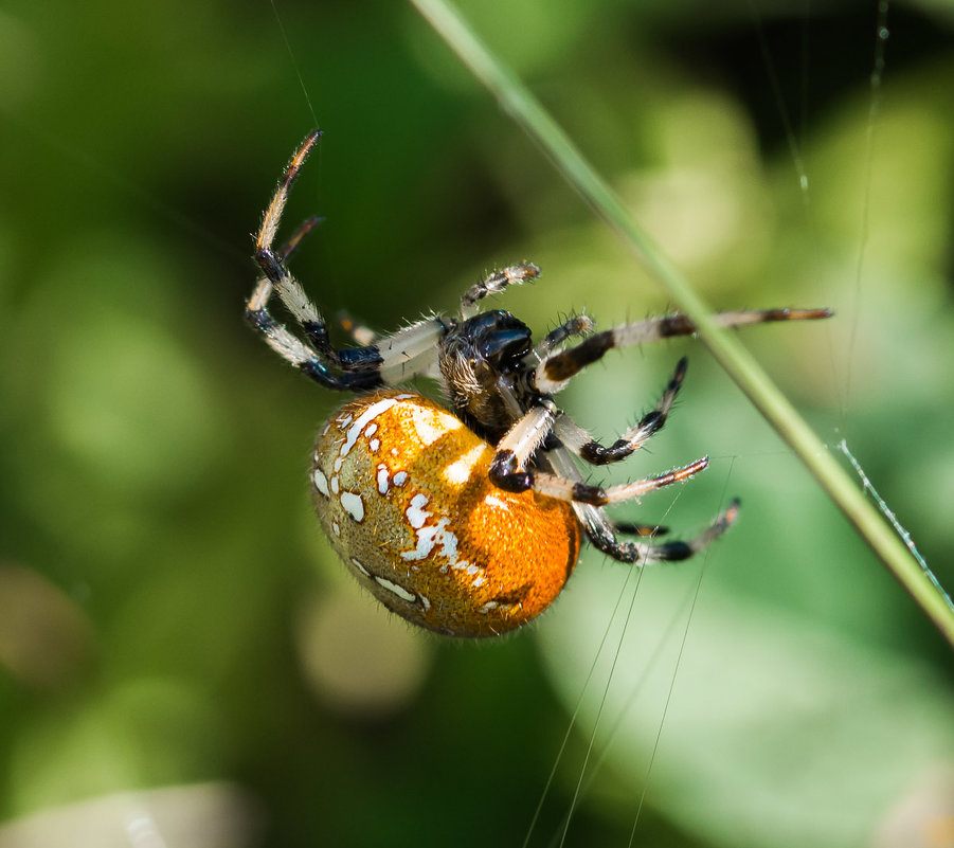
the spider at [470, 456] aperture needed (cm)	2.1
measured depth of the spider at [470, 456] (cm)	5.5
